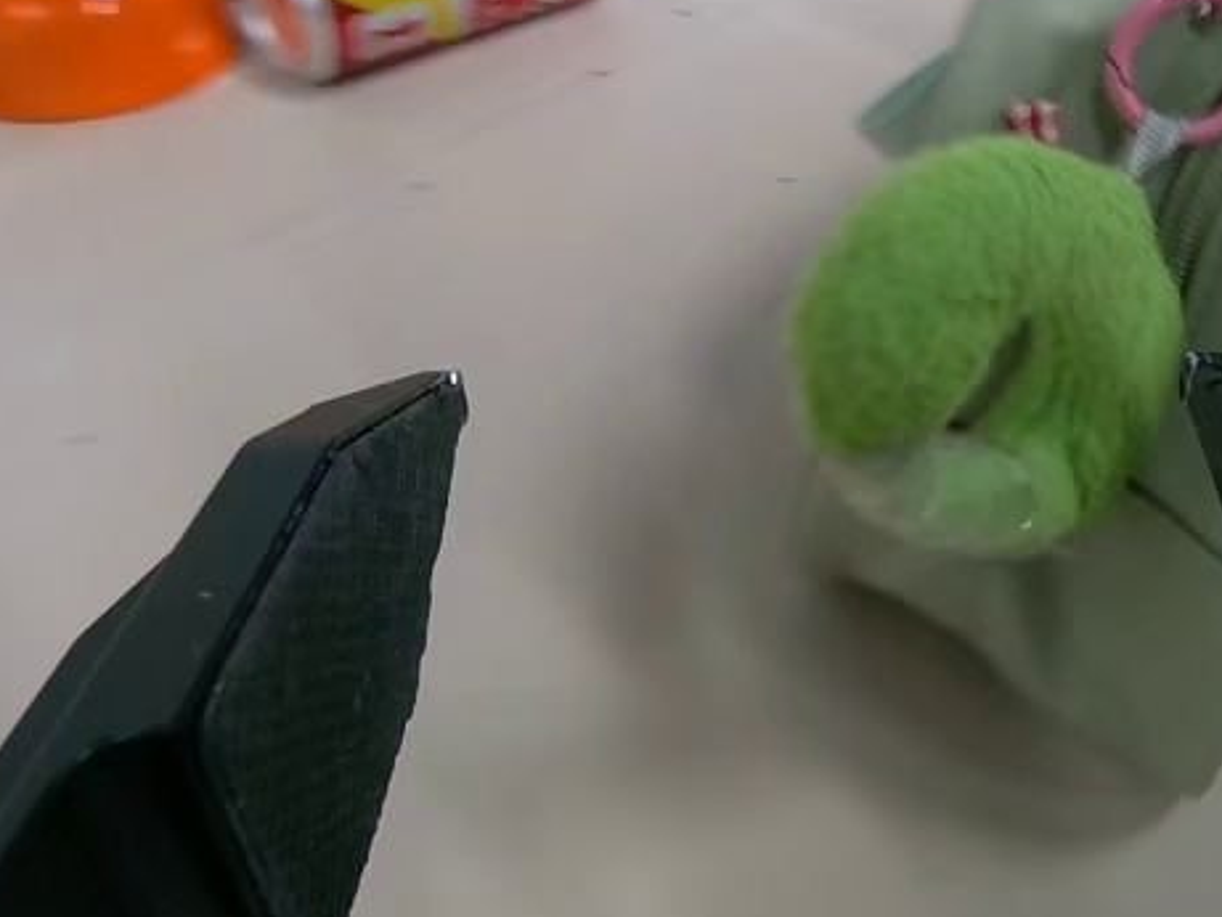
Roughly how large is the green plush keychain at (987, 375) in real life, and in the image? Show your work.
True size ≈ 5.5 cm
Edge pixels: (987, 136), (987, 552)
Size in the image = 552 - 136 = 416 px
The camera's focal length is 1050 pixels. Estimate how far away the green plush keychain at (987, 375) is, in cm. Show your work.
Depth = focal length * true size / size in the image = 1050 * 5.5 / 416 = 13.9 cm
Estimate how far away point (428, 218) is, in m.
0.330
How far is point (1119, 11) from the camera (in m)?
0.158
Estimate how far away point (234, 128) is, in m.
0.357
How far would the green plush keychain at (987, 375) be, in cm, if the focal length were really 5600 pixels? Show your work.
Depth = focal length * true size / size in the image = 5600 * 5.5 / 416 = 74.0 cm
